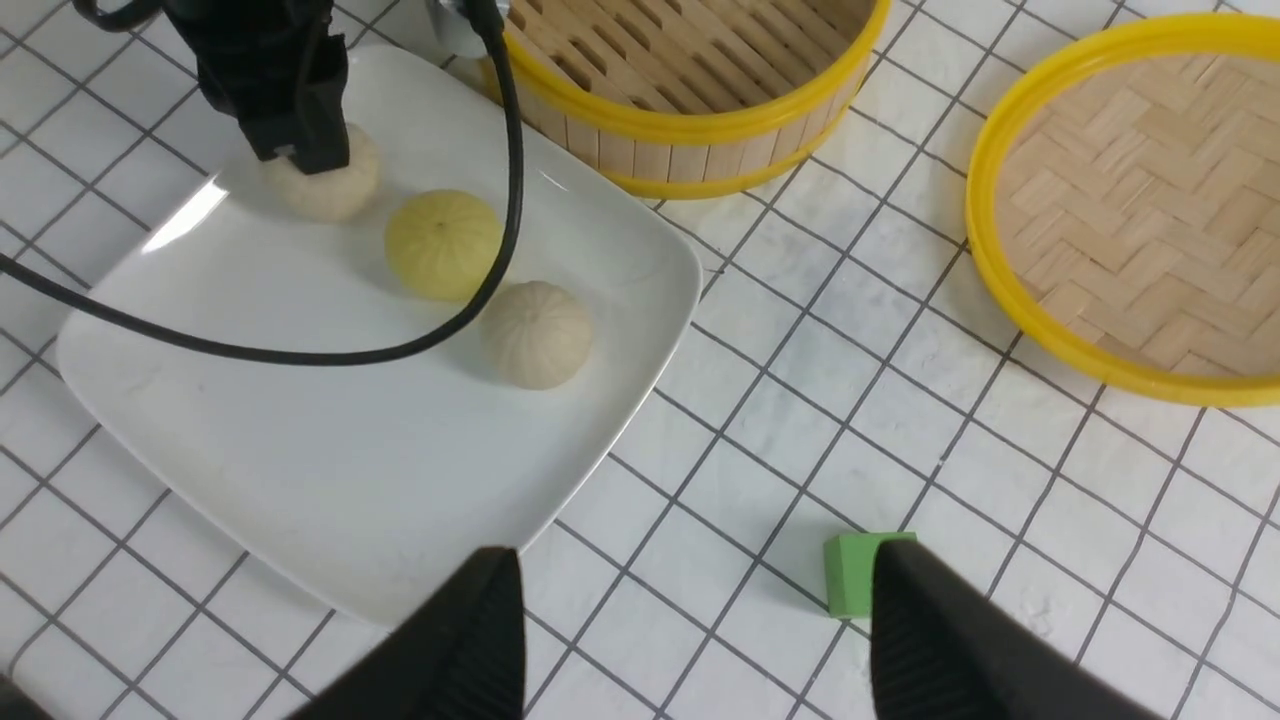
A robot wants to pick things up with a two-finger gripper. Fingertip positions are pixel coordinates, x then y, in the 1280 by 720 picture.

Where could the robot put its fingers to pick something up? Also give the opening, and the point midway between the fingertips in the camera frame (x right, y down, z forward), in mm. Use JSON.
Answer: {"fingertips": [[463, 359], [613, 330]], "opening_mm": 73, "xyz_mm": [-58, -15, 438]}

